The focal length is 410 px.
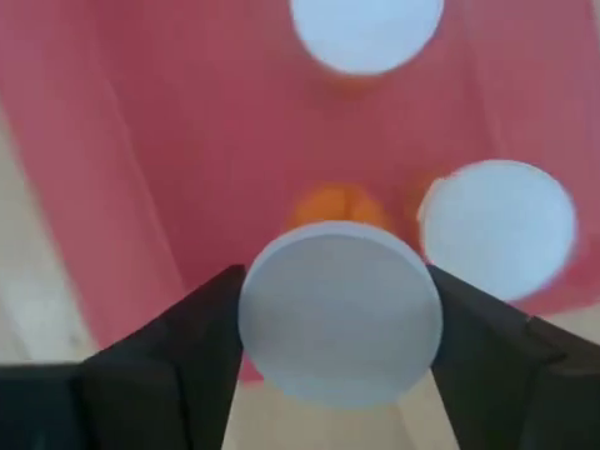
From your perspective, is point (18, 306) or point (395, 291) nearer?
point (395, 291)

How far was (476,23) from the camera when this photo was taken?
0.595 ft

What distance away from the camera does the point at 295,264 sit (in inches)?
3.48

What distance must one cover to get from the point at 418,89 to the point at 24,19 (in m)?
0.200

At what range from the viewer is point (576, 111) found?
0.603ft

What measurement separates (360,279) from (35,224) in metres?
0.209

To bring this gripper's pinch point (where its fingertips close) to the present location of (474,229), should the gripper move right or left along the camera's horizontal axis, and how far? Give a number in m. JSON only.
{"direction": "right", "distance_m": 0.050}

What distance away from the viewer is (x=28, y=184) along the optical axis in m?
0.216

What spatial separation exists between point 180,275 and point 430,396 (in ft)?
0.481

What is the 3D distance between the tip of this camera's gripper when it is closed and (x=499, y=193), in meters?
0.066

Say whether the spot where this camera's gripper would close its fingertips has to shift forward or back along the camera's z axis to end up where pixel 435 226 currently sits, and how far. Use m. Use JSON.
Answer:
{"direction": "forward", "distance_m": 0.023}

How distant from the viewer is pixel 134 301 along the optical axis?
210 millimetres

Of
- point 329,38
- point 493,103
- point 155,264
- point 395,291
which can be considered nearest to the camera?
point 395,291

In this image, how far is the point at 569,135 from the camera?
0.186 meters

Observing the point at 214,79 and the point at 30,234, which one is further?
the point at 30,234

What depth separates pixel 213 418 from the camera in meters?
0.076

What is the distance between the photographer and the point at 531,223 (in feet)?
0.423

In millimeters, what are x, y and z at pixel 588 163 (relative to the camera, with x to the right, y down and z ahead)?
(130, -28, 187)

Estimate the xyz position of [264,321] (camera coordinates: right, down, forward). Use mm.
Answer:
(-8, 22, 91)

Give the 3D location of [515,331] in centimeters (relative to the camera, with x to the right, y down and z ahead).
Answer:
(3.7, 1.9, 7.2)

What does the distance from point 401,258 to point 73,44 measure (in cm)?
20.4

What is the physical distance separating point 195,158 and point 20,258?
0.122m

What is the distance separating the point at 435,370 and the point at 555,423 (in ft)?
0.118

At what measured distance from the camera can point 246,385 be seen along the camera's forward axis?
0.224 meters

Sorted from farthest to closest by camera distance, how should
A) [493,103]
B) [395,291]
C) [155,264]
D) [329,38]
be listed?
[155,264] → [493,103] → [329,38] → [395,291]

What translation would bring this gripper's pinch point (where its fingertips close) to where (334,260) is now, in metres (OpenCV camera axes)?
(0.002, -0.011, -0.022)

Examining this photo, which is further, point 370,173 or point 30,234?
point 30,234
